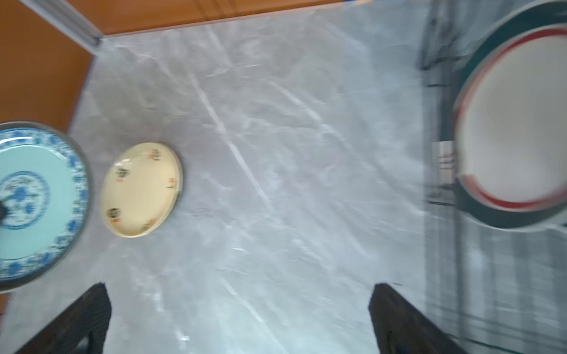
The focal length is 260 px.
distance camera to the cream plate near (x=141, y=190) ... 0.42 m
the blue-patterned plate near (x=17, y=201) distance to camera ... 0.23 m
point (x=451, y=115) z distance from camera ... 0.32 m
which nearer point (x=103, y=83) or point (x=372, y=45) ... point (x=372, y=45)
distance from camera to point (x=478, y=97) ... 0.30 m
